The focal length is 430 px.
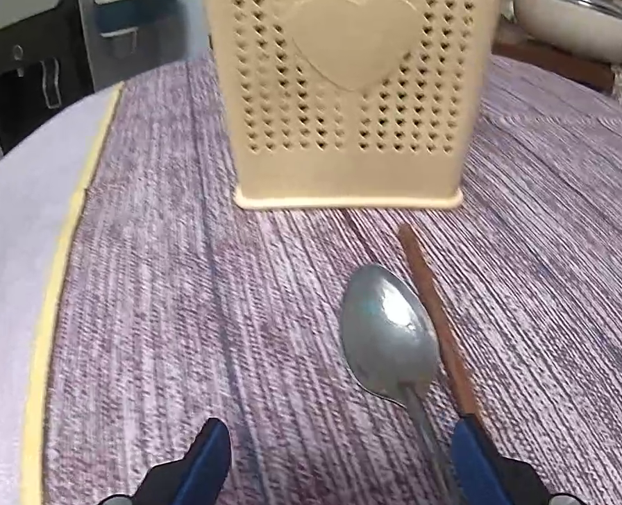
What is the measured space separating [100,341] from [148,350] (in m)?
0.03

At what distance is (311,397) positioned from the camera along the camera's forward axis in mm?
149

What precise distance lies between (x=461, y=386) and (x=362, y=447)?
43mm

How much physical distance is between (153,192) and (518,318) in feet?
0.75

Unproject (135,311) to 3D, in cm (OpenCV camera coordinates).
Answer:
(-8.3, 2.5, 18.7)

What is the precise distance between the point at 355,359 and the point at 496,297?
7.7 cm

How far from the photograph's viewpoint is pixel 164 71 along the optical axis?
0.51m

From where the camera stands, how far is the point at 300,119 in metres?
0.21

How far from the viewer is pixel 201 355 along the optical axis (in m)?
0.17

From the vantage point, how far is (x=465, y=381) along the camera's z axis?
0.473 feet

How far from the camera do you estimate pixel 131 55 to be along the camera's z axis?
0.75 metres

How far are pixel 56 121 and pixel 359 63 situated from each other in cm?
40.5

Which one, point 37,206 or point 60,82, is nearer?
point 37,206

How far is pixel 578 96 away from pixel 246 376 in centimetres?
52.5

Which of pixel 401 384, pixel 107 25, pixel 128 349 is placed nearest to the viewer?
pixel 401 384

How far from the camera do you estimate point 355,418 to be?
0.14 metres

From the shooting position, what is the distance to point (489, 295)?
0.603ft

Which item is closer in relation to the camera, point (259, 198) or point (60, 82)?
point (259, 198)

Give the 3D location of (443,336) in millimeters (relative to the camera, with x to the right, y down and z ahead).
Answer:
(53, 33, 162)

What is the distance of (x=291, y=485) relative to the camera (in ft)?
0.40

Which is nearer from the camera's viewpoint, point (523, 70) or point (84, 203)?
point (84, 203)

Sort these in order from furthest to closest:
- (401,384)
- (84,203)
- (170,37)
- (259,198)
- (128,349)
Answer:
(170,37)
(84,203)
(259,198)
(128,349)
(401,384)

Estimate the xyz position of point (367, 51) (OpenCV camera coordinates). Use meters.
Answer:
(0.024, -0.094, 0.180)
